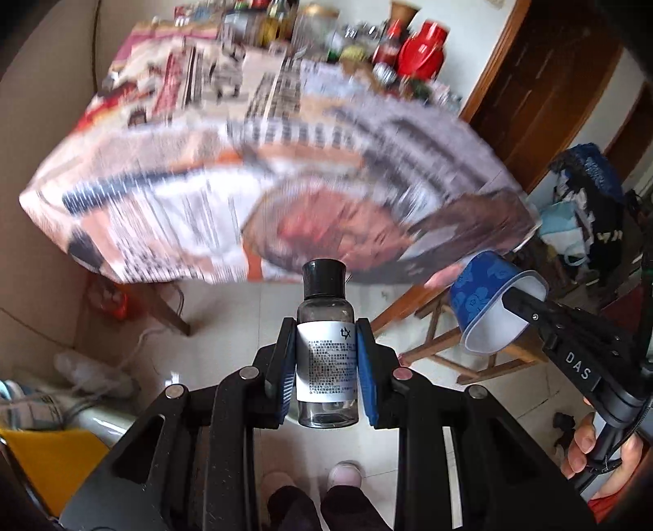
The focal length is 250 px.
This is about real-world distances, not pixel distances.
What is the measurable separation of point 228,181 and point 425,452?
0.737ft

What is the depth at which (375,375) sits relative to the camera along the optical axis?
0.078m

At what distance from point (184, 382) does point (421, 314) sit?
933 millimetres

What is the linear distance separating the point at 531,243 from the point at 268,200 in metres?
1.726

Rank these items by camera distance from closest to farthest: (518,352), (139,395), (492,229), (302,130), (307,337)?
(307,337)
(302,130)
(492,229)
(518,352)
(139,395)

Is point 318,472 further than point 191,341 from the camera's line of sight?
No

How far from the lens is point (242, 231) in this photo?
0.255 meters

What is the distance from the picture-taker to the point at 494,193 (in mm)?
279

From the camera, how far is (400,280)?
0.393 meters

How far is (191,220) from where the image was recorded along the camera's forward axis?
0.230 meters

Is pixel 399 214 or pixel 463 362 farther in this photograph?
pixel 463 362

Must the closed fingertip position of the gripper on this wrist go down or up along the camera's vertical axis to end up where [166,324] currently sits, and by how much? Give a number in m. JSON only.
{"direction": "down", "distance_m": 0.145}

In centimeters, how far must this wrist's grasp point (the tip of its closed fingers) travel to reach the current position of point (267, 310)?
79.7

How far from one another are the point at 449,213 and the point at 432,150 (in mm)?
105

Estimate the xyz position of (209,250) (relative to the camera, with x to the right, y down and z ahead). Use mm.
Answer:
(-143, -15, 279)

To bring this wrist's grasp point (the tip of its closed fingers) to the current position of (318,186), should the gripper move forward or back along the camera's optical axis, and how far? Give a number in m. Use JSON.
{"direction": "forward", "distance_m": 0.085}

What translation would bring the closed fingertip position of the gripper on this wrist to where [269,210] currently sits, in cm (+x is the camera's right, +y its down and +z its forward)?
(-5.5, -8.5, 10.2)

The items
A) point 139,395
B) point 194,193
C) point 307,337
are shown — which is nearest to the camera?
point 307,337

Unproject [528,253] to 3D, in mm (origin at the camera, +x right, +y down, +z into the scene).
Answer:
(1308, -65, 1239)

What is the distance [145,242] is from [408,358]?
87.2cm

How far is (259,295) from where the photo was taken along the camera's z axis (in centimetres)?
90.7

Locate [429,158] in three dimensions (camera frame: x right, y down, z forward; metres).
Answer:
(0.131, -0.133, 0.280)

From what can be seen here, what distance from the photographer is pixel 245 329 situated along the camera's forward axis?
0.830 meters

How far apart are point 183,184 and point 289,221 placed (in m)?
0.113

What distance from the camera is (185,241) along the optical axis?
0.848 ft

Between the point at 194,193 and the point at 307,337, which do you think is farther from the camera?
the point at 194,193

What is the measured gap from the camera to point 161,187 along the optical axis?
18.6 cm
